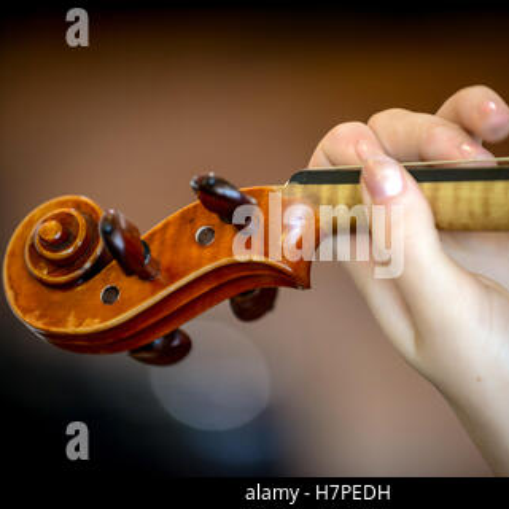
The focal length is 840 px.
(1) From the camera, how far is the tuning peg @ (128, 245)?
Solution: 268 millimetres.
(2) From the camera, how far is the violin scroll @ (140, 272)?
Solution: 280 millimetres.
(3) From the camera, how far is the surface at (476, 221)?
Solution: 259 millimetres.
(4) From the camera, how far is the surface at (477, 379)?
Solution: 261 millimetres.
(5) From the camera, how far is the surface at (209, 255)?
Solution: 280 millimetres.
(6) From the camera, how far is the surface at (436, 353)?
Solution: 262 millimetres.
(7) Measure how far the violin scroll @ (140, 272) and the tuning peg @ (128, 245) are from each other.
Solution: 15 millimetres.
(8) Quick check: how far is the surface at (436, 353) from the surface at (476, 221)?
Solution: 43 millimetres.
